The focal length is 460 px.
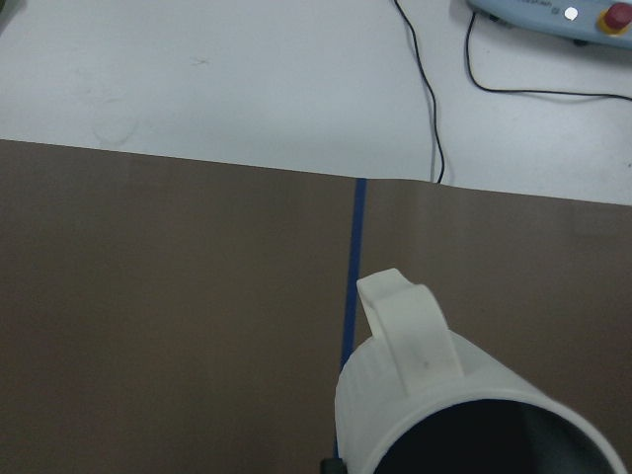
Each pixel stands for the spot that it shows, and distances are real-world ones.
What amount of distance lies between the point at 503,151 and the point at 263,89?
1.006 ft

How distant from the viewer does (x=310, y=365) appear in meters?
0.420

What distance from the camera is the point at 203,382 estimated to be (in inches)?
16.58

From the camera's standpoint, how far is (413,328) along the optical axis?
150 mm

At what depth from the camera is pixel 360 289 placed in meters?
0.174

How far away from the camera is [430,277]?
0.430m

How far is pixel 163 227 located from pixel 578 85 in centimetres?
52.1

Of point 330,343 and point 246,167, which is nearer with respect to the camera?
point 330,343

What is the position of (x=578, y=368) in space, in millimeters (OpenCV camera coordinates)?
(235, 116, 411)

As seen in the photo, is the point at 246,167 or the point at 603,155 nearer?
the point at 246,167

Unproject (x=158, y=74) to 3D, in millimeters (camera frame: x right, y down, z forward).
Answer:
(-203, -213, 591)

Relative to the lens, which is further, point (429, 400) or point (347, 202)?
point (347, 202)

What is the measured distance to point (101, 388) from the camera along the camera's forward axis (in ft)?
1.389

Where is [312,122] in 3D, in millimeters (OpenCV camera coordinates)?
(-5, -145, 572)

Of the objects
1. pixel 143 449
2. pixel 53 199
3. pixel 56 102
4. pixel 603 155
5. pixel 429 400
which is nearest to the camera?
pixel 429 400

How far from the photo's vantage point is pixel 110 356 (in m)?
0.428

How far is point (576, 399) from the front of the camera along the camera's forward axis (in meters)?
0.407

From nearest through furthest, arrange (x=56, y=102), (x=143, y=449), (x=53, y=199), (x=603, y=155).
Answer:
(x=143, y=449), (x=53, y=199), (x=603, y=155), (x=56, y=102)

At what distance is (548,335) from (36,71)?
0.678 m

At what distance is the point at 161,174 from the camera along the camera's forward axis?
45.9 cm

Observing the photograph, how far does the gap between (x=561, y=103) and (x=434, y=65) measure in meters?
0.163

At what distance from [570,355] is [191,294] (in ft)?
1.156

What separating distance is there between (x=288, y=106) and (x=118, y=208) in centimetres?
24.4
